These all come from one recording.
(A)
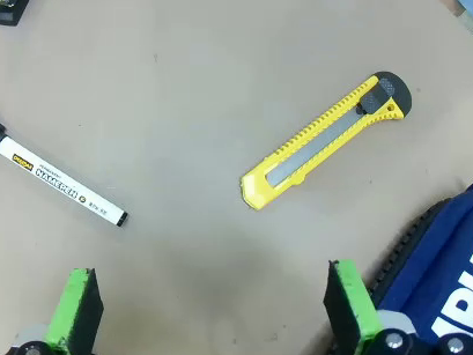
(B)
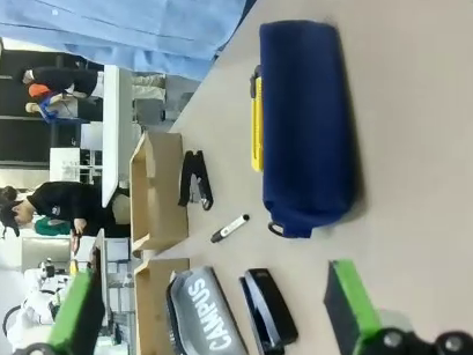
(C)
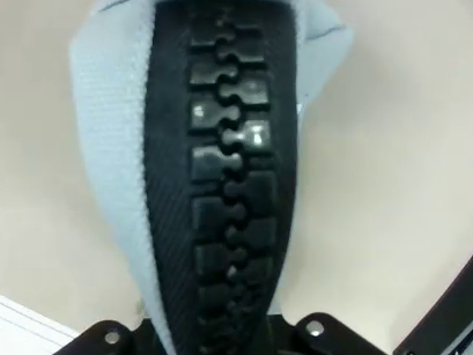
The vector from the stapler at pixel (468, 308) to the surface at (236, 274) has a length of 21.7 cm.
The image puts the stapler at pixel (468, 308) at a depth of 22.4 cm.
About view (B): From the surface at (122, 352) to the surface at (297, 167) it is 238.3 cm.
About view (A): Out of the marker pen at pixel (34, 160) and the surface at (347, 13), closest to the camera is the marker pen at pixel (34, 160).
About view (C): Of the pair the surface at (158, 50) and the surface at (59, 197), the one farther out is the surface at (59, 197).
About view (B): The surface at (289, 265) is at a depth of 50.2 cm.
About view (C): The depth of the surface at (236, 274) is 7.6 cm.
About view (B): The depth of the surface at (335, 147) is 39.0 cm.
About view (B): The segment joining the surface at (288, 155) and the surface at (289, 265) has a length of 17.3 cm.
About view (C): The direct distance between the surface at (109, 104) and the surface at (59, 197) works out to 11.9 cm.
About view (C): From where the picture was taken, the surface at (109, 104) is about 7.2 cm away.
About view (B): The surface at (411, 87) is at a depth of 32.9 cm.
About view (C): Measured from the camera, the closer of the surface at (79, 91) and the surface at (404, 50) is the surface at (79, 91).
